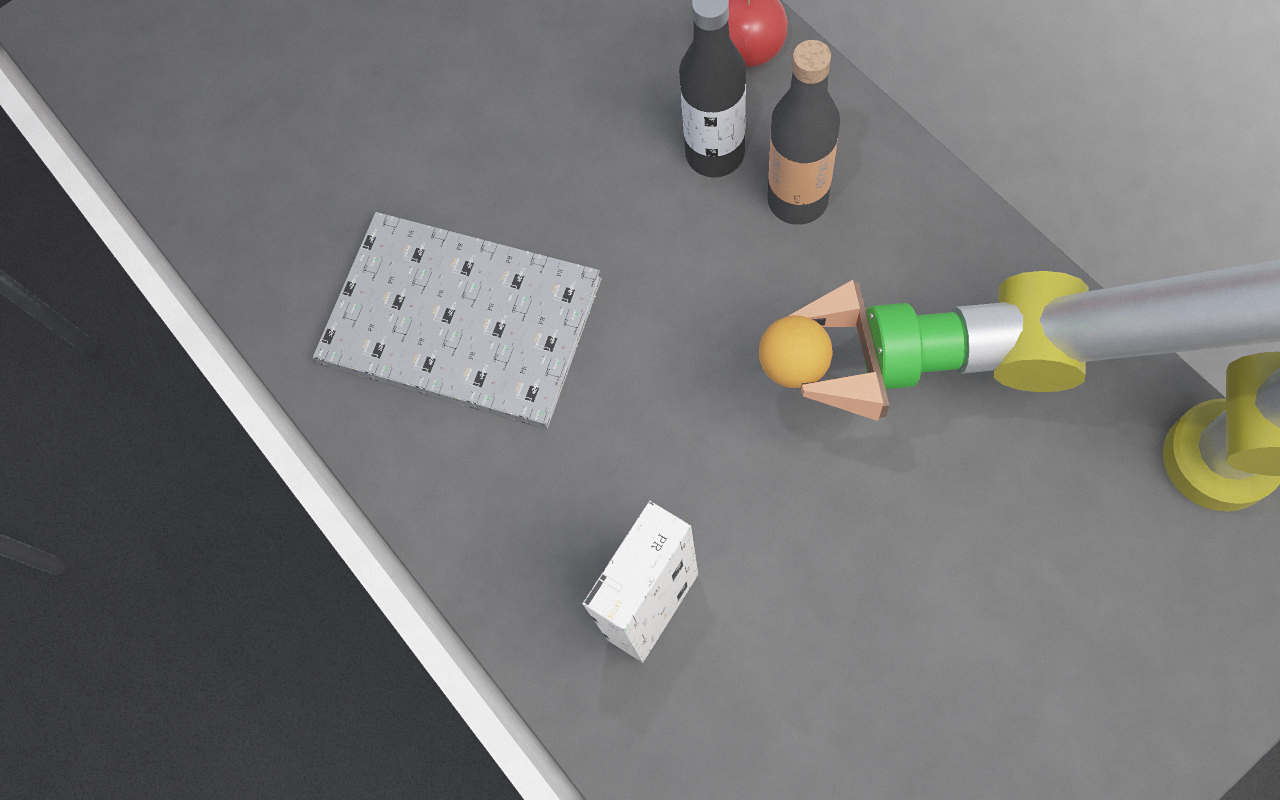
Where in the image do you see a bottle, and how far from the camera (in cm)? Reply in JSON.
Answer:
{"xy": [803, 139], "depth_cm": 102.7}

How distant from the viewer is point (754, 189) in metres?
1.18

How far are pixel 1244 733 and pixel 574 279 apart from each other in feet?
2.30

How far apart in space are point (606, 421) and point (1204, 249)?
906 millimetres

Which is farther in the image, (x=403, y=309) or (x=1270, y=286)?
(x=403, y=309)

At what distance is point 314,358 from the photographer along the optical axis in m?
1.14

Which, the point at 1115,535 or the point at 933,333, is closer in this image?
the point at 933,333

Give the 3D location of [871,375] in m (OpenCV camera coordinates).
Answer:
(0.185, -0.020, 0.953)

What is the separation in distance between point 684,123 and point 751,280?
0.532 ft

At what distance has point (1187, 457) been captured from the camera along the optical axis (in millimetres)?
1024

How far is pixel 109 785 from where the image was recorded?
179.6 centimetres

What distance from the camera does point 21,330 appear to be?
2.07 meters

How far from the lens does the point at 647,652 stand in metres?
1.02

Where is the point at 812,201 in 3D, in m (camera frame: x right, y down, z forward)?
(0.163, -0.188, 1.125)

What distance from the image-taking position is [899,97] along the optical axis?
1.92 m

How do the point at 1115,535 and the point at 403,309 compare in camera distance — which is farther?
the point at 403,309

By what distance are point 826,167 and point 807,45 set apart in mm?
143

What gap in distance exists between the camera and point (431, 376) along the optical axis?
3.678 ft
